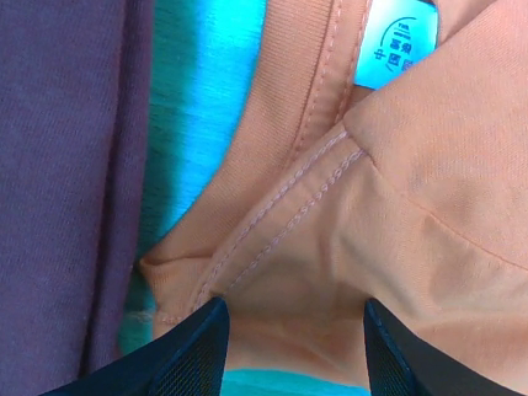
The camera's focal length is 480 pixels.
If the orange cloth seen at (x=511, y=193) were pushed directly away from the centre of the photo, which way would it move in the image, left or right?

Right.

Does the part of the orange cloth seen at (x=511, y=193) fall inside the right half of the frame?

Yes.

